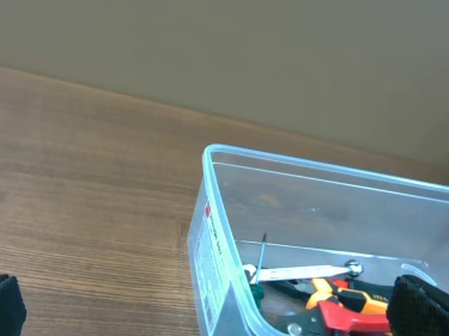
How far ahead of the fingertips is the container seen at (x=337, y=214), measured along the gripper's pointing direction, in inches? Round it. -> 10 in in the pointing direction.
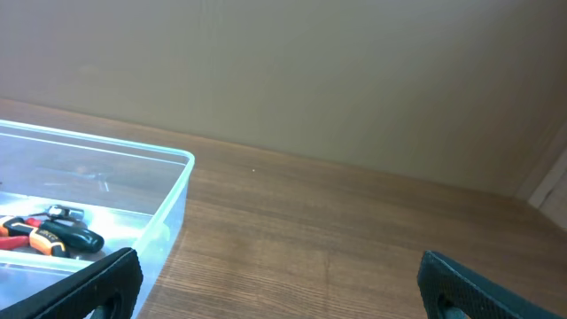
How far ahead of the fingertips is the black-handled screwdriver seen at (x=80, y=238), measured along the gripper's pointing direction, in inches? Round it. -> 6 in in the pointing direction.
